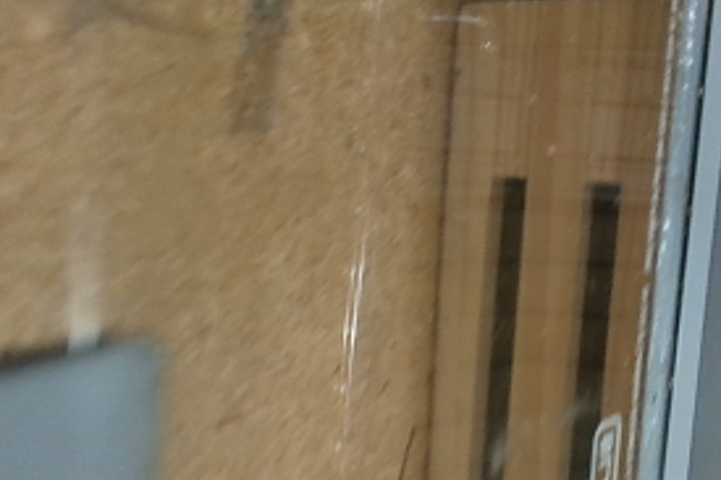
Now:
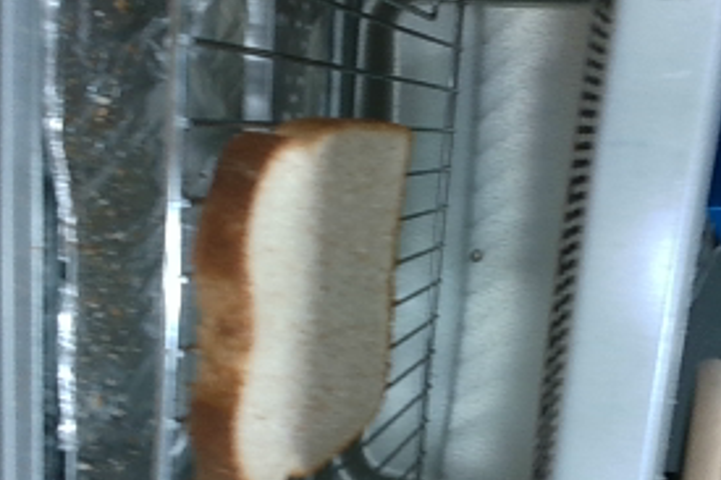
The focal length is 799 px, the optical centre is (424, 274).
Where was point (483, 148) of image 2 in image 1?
out of view
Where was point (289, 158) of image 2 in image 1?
out of view
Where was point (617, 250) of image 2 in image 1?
out of view
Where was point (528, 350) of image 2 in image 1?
out of view
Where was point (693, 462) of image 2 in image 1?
out of view
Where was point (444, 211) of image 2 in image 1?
out of view
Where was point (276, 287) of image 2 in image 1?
out of view
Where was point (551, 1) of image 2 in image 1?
out of view
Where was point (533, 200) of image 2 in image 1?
out of view
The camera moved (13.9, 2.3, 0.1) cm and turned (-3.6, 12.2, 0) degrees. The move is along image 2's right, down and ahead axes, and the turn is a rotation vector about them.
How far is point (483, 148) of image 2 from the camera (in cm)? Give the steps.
In image 1: out of view, so can't triangulate
Depth by eye: about 39.9 cm
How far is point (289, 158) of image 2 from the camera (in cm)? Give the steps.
In image 1: out of view, so can't triangulate
Depth by eye: about 19.7 cm
